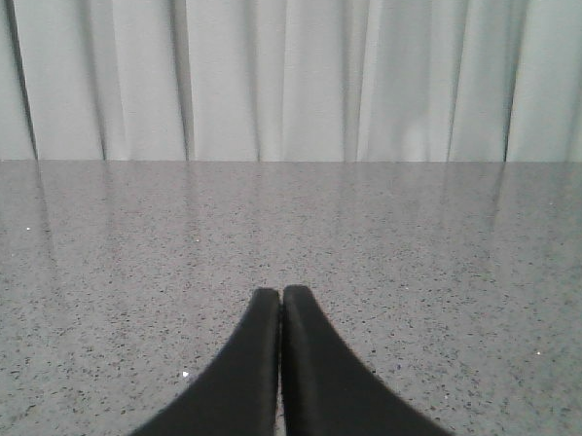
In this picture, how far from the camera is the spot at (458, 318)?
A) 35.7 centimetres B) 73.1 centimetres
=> A)
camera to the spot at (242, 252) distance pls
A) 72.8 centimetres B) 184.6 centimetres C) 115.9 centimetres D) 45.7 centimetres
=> D)
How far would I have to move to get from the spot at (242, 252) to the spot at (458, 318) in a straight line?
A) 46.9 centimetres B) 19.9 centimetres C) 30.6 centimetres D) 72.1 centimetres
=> B)
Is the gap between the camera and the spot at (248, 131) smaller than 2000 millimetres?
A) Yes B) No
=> A)
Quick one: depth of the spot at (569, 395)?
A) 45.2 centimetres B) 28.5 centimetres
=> B)
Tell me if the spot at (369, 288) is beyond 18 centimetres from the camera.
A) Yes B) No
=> A)
